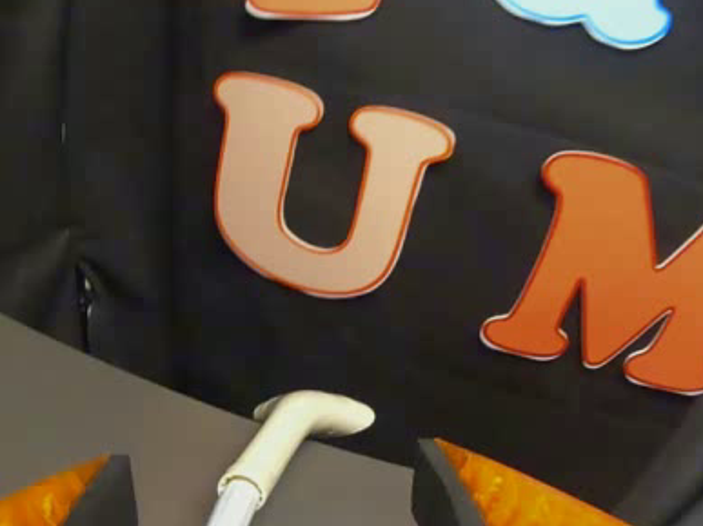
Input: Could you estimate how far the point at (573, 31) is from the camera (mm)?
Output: 689
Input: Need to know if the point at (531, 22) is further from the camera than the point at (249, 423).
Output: yes
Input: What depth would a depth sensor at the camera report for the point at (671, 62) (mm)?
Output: 667
